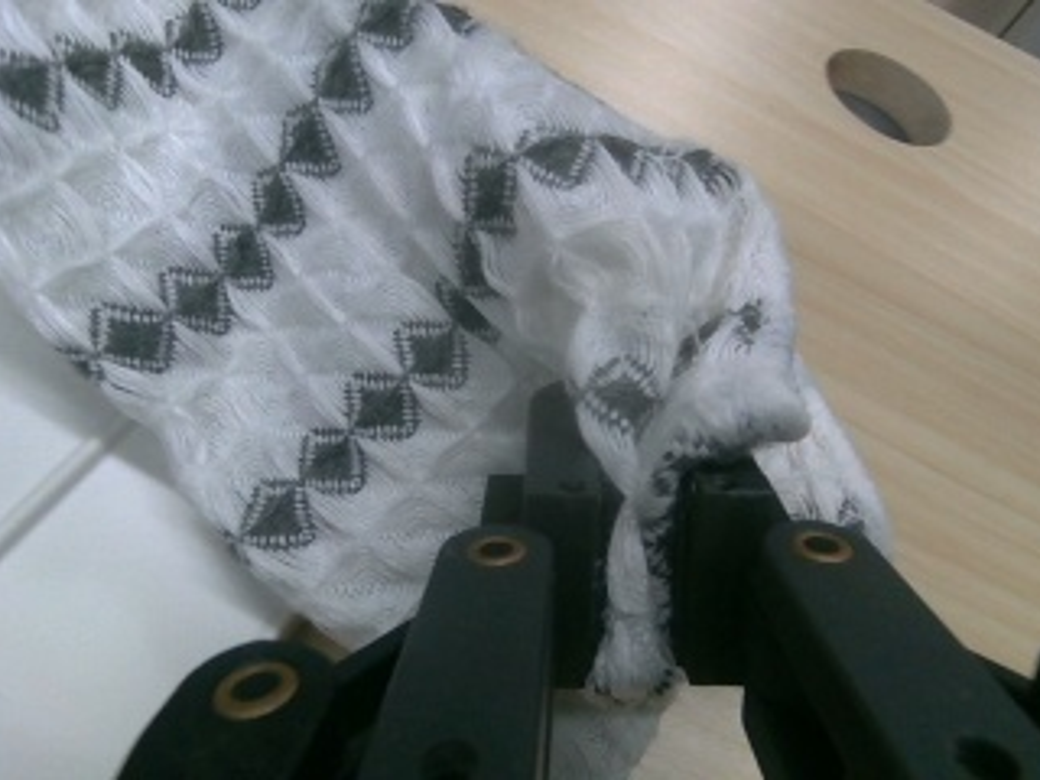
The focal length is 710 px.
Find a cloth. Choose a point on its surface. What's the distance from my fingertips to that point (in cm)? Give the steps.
Where the fingertips would meet: at (610, 444), depth ≈ 11.2 cm
Cloth: at (329, 229), depth ≈ 9.6 cm
Forward = object depth - fingertip depth = 9.6 - 11.2 = -1.6 cm
Right of the fingertips ≈ -4.0 cm
Down from the fingertips ≈ -3.1 cm
Straight-line distance = √(forward² + right² + down²) = √((-1.6)² + (-4.0)² + (-3.1)²) = 5.3 cm
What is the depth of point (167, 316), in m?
0.094
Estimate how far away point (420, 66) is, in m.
0.092
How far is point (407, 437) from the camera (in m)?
0.095
